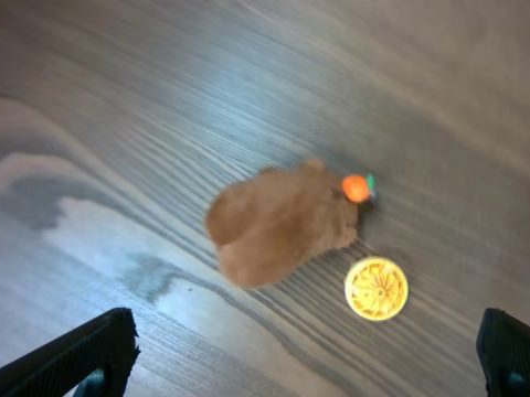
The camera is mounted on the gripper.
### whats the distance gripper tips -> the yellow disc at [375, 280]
I'd put it at 20.7cm.

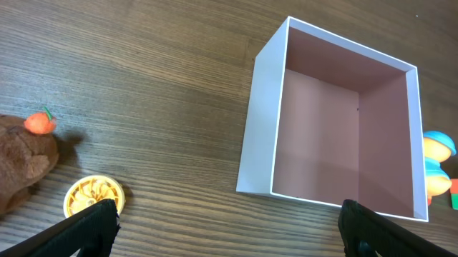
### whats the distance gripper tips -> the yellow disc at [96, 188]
I'd put it at 18.0cm.

